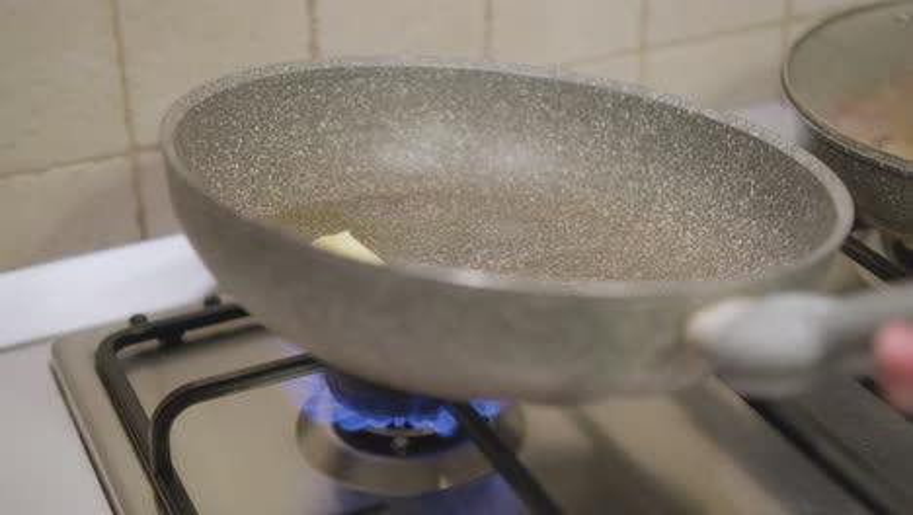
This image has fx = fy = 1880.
(1) If I drew a straight line from the pat of butter at (348, 248) to the gas burner at (391, 435), how long would it be, in cm?
Solution: 10
(2) The pat of butter — depth, in cm?
Solution: 78
(3) Would you say the spot at (874, 32) or the gas burner at (391, 435) is farther from the camera?
Solution: spot at (874, 32)
(4) What depth would a depth sensor at the camera report for the spot at (279, 4), in cm?
Solution: 94
(5) how far away is the spot at (10, 279) from the camera in this shot
I need it in cm.
Solution: 92
(6) What's the 3D distance the spot at (80, 47) to the spot at (279, 4), in cm?
Solution: 10
(7) Determine whether the spot at (80, 47) is located at a distance greater than 200 centimetres from the camera. Write 1 for yes and 0 for no.
Solution: 0
